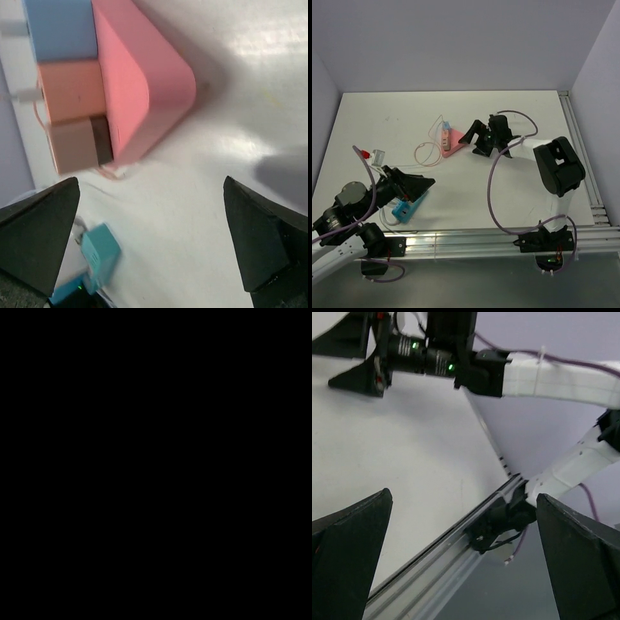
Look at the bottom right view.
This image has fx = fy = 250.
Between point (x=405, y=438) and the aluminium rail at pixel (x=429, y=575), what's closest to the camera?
Pretty sure it's the aluminium rail at pixel (x=429, y=575).
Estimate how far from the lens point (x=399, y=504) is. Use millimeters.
About 453 millimeters from the camera.
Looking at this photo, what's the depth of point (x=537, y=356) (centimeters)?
37.8 centimeters.
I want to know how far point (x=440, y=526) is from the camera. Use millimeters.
Point (x=440, y=526) sits about 508 millimeters away.
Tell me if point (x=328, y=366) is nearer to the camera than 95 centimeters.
Yep.
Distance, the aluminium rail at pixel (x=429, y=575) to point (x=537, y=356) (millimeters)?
About 405 millimeters, straight-line.
